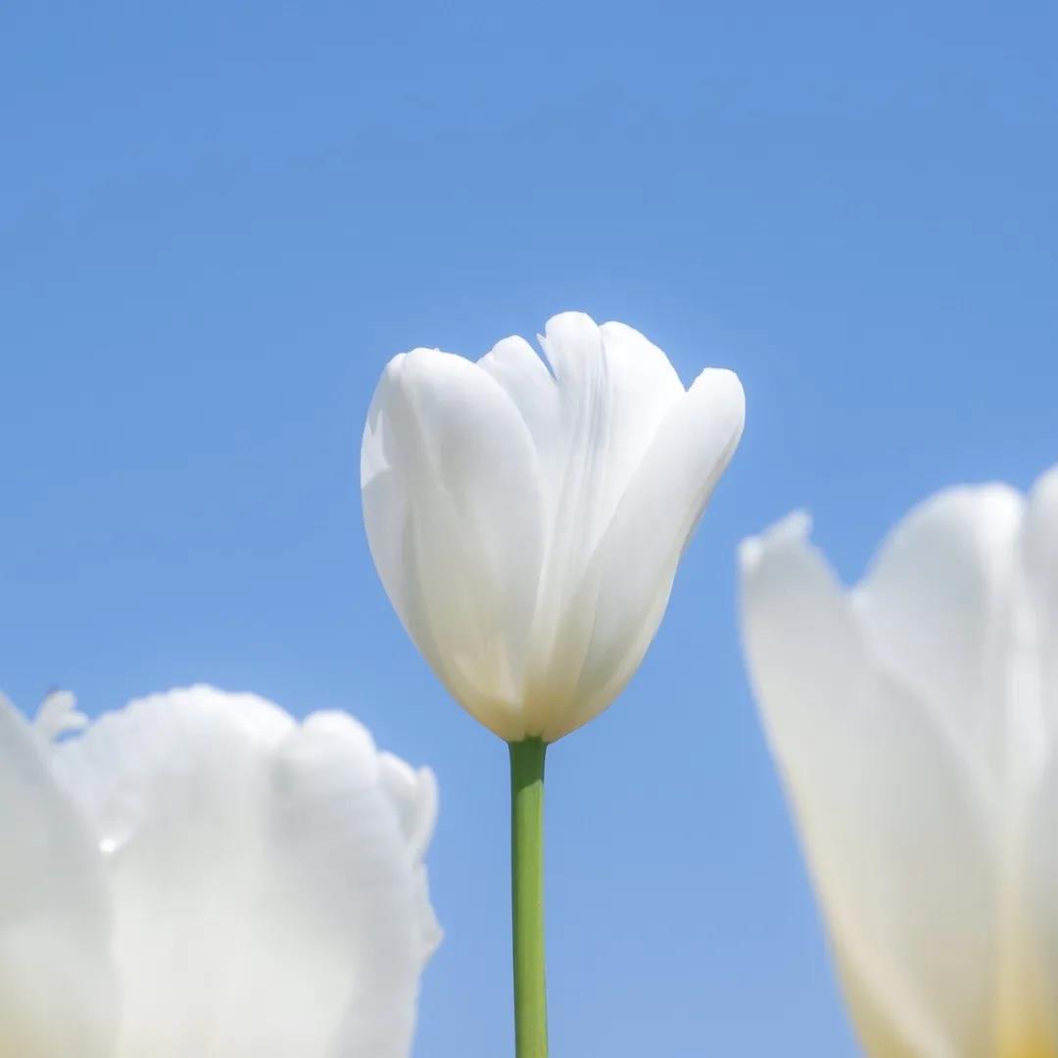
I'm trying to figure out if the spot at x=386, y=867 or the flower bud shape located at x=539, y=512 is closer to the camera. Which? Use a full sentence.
Looking at the spot at x=386, y=867 and the flower bud shape located at x=539, y=512, the camera sits closer to the spot at x=386, y=867.
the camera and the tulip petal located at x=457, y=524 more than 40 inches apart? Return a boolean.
false
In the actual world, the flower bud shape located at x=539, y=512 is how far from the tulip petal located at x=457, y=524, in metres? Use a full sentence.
The estimated distance from the tulip petal located at x=457, y=524 to the flower bud shape located at x=539, y=512 is 0.013 metres.
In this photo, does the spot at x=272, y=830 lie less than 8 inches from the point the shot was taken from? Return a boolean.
false
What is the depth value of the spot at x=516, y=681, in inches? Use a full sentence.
From the viewpoint of this photo, the spot at x=516, y=681 is 17.6 inches away.
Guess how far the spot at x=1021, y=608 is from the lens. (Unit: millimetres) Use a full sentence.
In camera coordinates, the spot at x=1021, y=608 has a depth of 291 millimetres.
